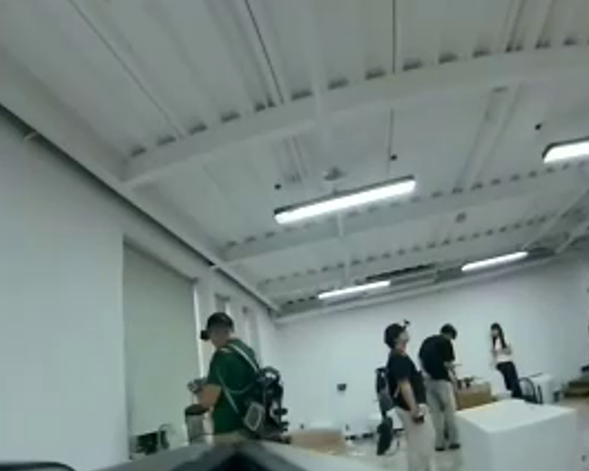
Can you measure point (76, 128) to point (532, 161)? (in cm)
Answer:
413
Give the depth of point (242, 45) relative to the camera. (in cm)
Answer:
171
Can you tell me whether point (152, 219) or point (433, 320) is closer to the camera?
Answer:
point (152, 219)
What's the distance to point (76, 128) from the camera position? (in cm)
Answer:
177
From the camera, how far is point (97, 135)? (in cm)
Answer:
195
